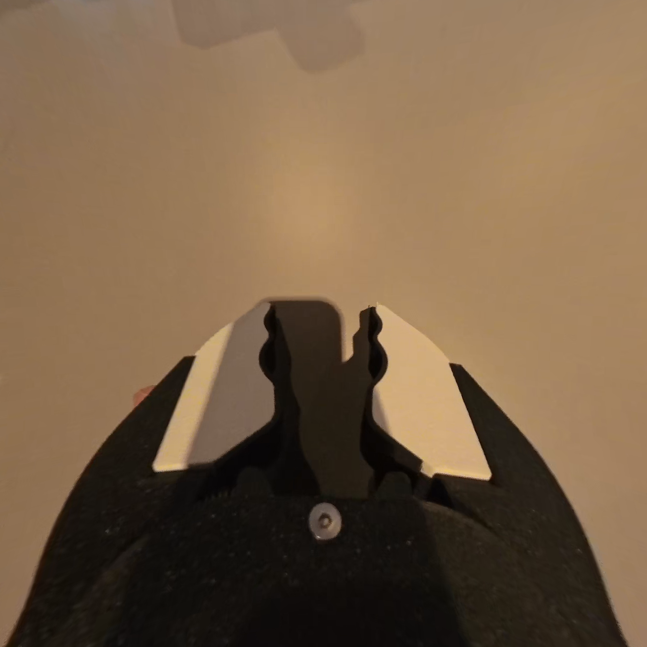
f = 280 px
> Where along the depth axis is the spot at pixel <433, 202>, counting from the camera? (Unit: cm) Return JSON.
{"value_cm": 16.0}
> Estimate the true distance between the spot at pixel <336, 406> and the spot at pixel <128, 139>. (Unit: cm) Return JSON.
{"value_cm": 21.2}
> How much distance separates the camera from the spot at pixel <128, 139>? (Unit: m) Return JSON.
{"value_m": 0.181}
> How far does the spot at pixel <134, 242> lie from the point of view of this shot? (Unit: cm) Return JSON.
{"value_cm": 16.6}
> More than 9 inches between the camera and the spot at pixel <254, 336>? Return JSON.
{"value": false}
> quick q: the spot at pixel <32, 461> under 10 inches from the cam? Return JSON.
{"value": true}
